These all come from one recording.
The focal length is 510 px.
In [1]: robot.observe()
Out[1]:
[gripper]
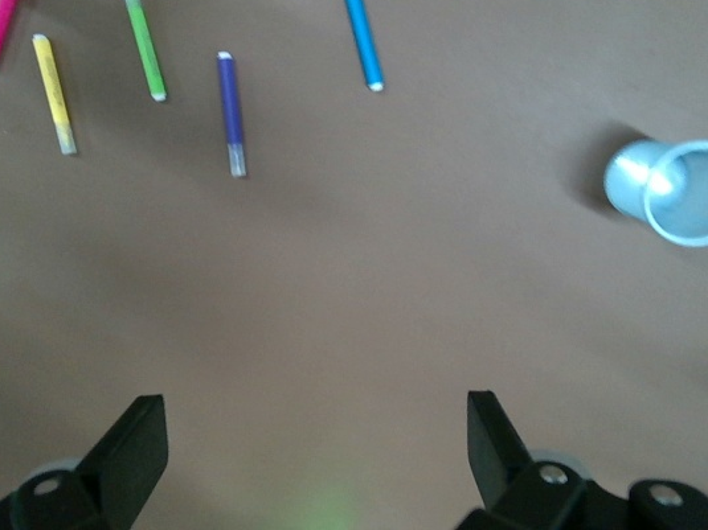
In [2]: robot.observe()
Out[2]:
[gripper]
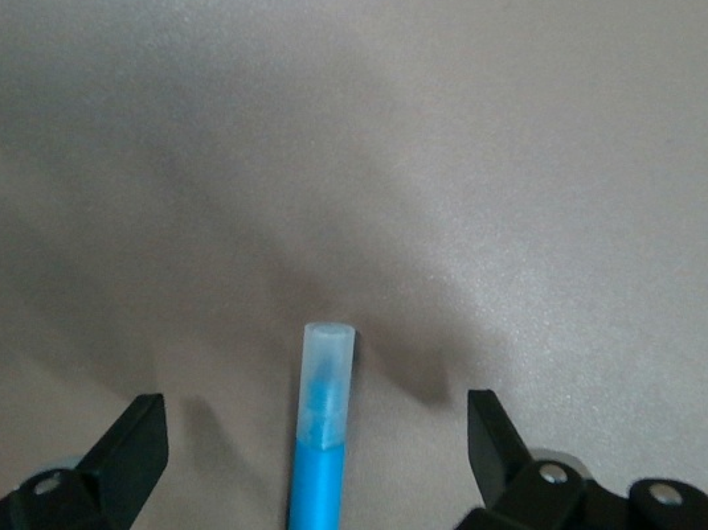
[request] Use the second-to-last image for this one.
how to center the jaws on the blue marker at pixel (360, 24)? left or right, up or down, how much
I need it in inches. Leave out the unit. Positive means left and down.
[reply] -0.9, -8.3
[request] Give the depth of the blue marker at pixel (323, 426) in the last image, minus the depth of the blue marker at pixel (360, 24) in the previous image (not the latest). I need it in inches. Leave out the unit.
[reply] -14.4
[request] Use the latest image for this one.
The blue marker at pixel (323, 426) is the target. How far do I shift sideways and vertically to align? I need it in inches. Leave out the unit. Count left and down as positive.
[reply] -0.1, 0.1
